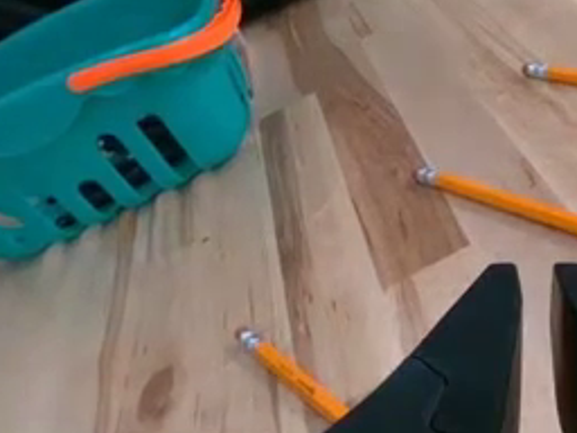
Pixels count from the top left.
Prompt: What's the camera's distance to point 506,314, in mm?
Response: 83mm

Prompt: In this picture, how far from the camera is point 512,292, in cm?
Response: 8.9cm

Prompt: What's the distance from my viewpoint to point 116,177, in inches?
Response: 19.1in

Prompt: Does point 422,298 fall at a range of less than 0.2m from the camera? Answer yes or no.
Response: No

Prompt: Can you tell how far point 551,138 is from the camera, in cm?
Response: 34.9cm

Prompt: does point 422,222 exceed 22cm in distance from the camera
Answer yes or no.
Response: Yes

